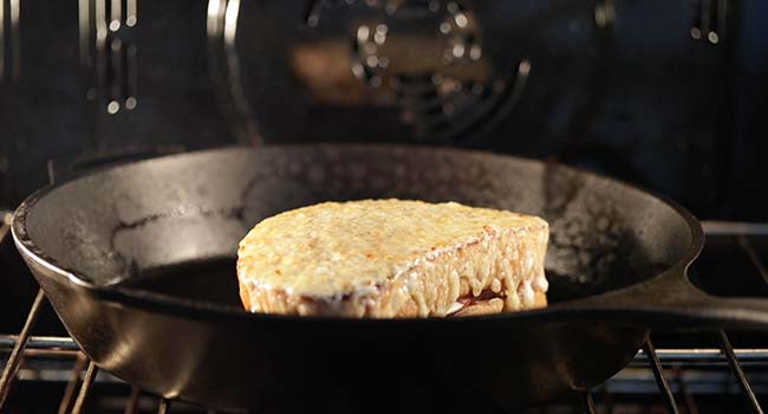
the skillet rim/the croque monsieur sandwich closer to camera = skillet rim
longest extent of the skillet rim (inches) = 9.4
